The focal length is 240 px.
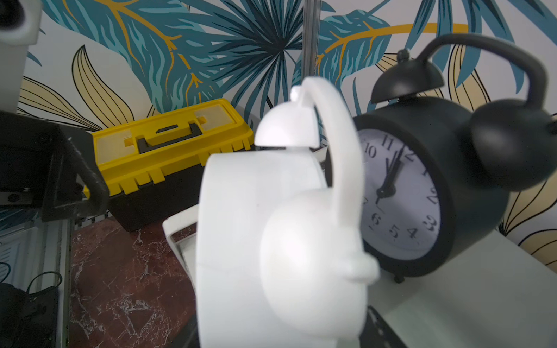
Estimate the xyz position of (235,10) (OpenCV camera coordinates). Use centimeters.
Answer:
(-9.9, -35.4, 56.7)

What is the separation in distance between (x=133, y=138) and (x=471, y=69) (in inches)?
25.88

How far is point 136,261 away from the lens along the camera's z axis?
518 millimetres

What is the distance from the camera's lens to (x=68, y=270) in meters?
0.51

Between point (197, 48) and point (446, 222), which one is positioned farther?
point (197, 48)

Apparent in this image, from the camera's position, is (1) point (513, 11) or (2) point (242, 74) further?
(2) point (242, 74)

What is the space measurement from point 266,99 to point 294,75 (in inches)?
4.43

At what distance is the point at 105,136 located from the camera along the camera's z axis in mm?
532

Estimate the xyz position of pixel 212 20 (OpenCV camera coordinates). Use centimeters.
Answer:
(-14.8, -32.4, 55.4)

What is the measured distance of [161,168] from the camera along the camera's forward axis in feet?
1.63

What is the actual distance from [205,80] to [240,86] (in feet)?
0.32

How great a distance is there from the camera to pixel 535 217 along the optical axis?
379 mm

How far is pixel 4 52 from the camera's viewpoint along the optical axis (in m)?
0.15

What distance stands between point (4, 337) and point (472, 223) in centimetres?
54.1

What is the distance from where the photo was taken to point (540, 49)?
0.32m

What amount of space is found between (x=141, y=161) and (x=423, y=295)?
0.50 m

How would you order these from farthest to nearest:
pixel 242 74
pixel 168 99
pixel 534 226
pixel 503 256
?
pixel 242 74 > pixel 168 99 > pixel 534 226 > pixel 503 256

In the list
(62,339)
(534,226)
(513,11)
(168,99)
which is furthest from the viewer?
(168,99)

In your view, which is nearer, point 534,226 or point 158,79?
point 534,226

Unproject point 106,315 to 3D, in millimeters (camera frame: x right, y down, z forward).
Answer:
(-323, 248, 444)

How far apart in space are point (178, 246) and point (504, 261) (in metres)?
0.22

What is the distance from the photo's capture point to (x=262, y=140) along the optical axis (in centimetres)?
8.8

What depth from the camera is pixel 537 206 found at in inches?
14.61
